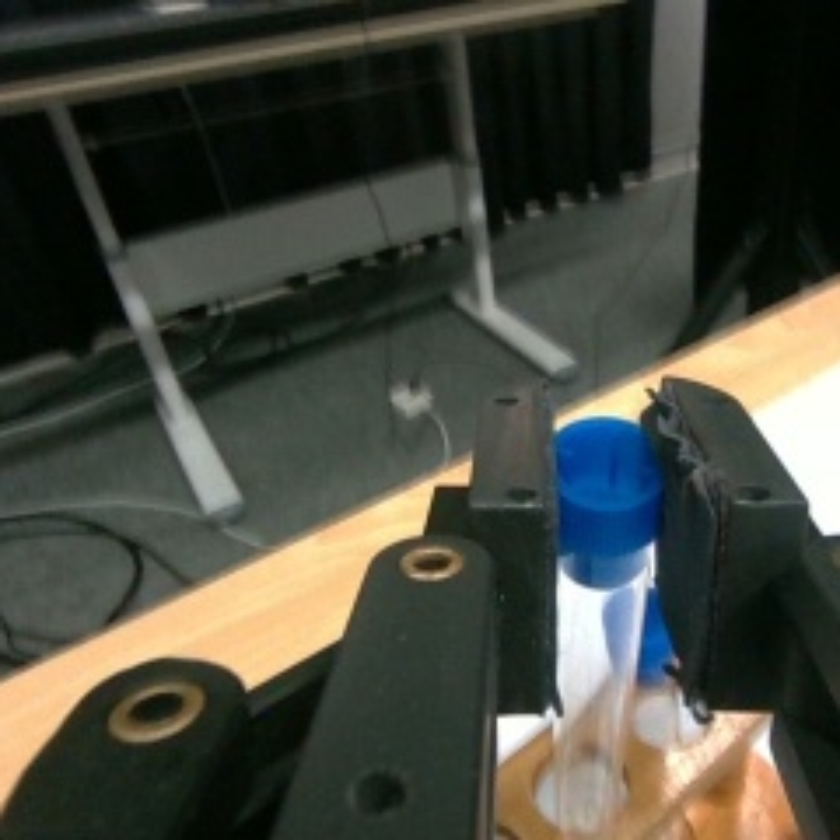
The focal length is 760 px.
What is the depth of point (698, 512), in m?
0.077
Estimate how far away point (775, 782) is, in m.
0.243
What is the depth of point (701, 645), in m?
0.078
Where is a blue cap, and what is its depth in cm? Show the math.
Location: (607, 460)
Edges: (609, 418), (609, 582)
Size in pixels = 582 - 418 = 164 px
Physical size ~ 2.0 cm
Depth = focal length * physical size / size in pixels = 760 * 2.0 / 164 = 9.3 cm
